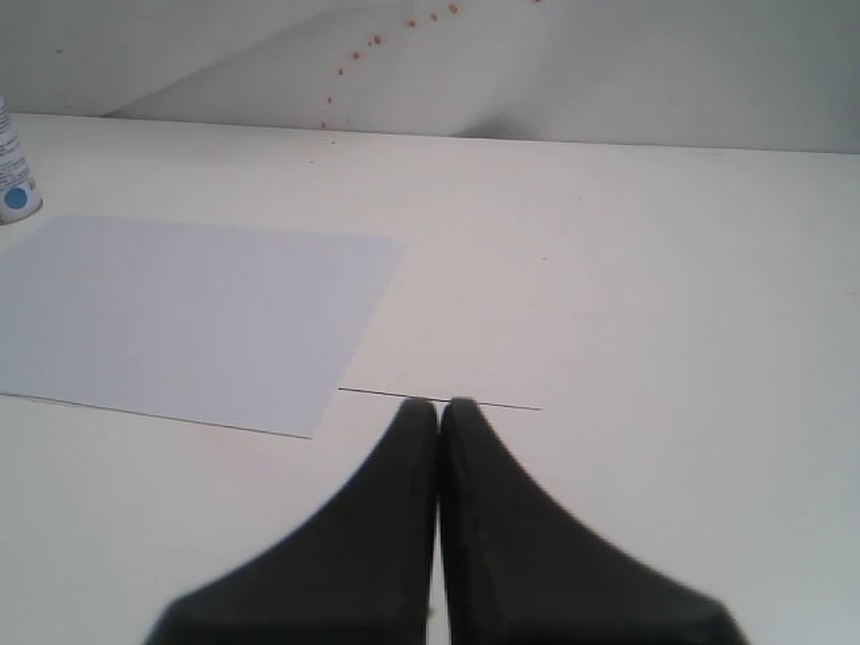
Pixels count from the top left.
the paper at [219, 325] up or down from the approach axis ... down
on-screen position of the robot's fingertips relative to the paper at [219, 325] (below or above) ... below
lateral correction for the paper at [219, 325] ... 5.3 inches to the left
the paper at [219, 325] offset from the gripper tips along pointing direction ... 11.8 inches
